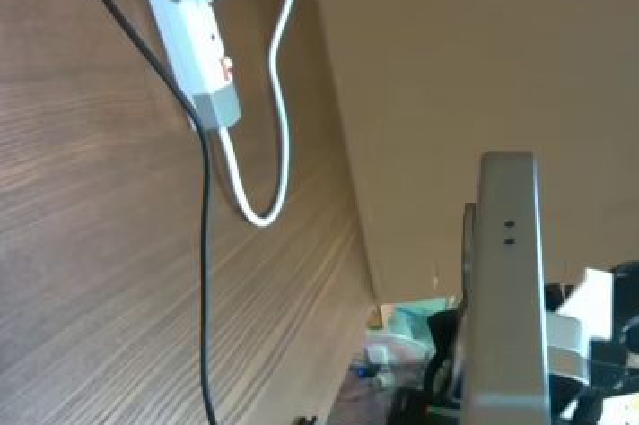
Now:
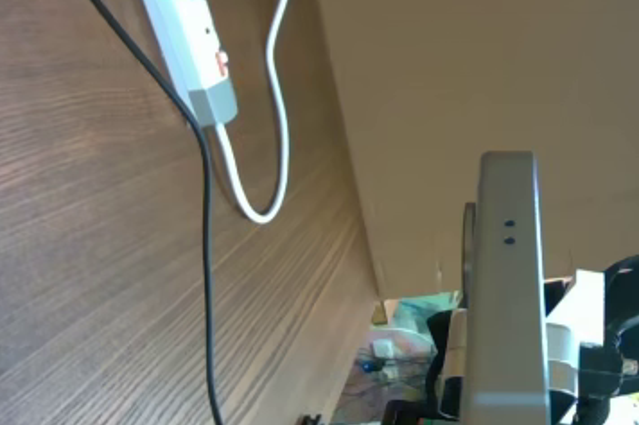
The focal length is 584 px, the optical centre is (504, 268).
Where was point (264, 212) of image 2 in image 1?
[264, 215]
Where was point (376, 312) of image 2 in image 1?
[372, 317]
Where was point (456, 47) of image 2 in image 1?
[455, 56]
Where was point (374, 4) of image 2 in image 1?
[375, 13]
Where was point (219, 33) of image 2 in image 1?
[224, 39]
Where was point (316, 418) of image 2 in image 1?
[312, 420]
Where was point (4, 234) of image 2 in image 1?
[15, 231]
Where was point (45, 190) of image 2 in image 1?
[55, 190]
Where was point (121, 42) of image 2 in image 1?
[129, 47]
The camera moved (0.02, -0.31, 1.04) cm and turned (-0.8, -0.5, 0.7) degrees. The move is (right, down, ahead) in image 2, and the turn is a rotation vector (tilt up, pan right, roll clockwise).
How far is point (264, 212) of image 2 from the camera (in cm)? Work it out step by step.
In image 1: (264, 215)
Lens distortion: small
With the camera's turn undone = (264, 215) rotated by (0.8, 0.5, -0.7) degrees = (269, 210)
Disparity in x = 269 - 264 = 5 px, too small to triangulate
Depth by eye: about 58.8 cm
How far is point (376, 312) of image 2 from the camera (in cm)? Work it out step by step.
In image 1: (372, 317)
Lens distortion: small
With the camera's turn undone = (372, 317) rotated by (0.8, 0.5, -0.7) degrees = (378, 310)
Disparity in x = 378 - 376 = 2 px, too small to triangulate
Depth by eye: about 97.9 cm
